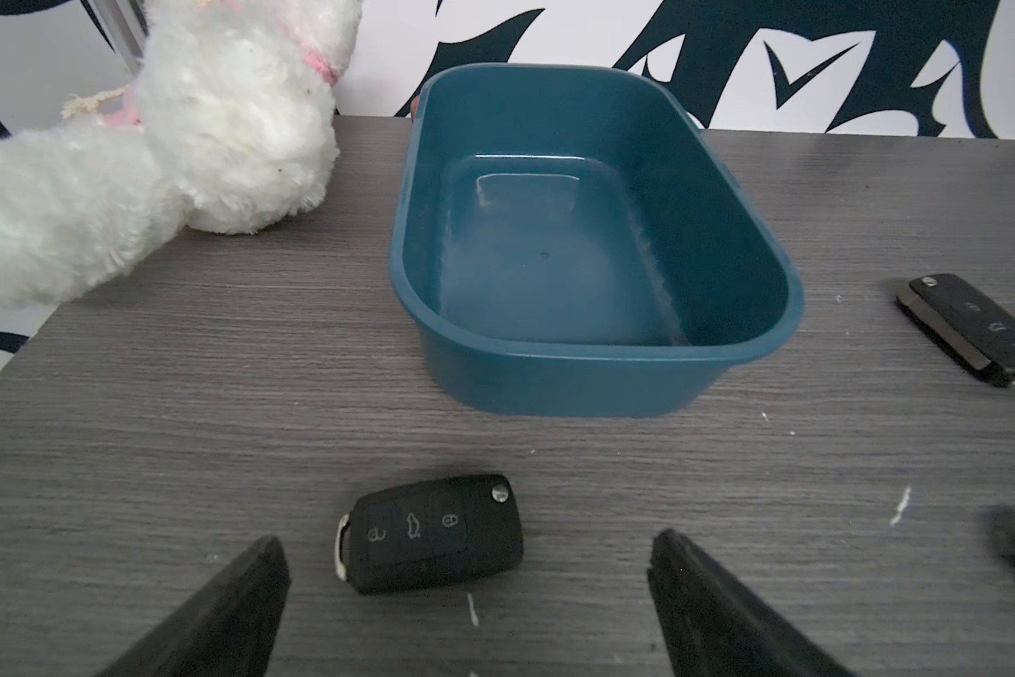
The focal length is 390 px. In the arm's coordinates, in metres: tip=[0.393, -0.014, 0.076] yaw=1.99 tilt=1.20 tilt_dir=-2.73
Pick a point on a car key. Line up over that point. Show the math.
Car key: pixel (431, 534)
Where the gripper would land: (458, 612)
Offset right in the image ≈ -0.010 m
Offset up in the image ≈ 0.020 m
Image right, in the arm's axes = (cos(yaw), sin(yaw)) = (cos(1.99), sin(1.99)) = (-0.407, 0.913)
Image up, in the arm's axes = (-sin(yaw), cos(yaw)) = (-0.913, -0.407)
Move = offset right × image right + offset up × image up = -0.010 × (-0.407, 0.913) + 0.020 × (-0.913, -0.407) = (-0.014, -0.017) m
Target = tip + move = (0.393, -0.014) + (-0.014, -0.017) = (0.379, -0.031) m
Length of the move = √((-0.014)² + (-0.017)²) = 0.022 m
Already lined up (within 0.02 m)? 0.022 ≥ 0.02, so no
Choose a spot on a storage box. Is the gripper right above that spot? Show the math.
Storage box: pixel (572, 376)
Where the gripper would land: (458, 612)
Offset right in the image ≈ 0.043 m
Offset up in the image ≈ 0.064 m
Image right, in the arm's axes = (cos(yaw), sin(yaw)) = (cos(1.99), sin(1.99)) = (-0.407, 0.913)
Image up, in the arm's axes = (-sin(yaw), cos(yaw)) = (-0.913, -0.407)
Move = offset right × image right + offset up × image up = 0.043 × (-0.407, 0.913) + 0.064 × (-0.913, -0.407) = (-0.076, 0.013) m
Target = tip + move = (0.393, -0.014) + (-0.076, 0.013) = (0.317, -0.001) m
Length of the move = √((-0.076)² + 0.013²) = 0.077 m
Lined up (within 0.02 m)? 0.077 ≥ 0.02, so no
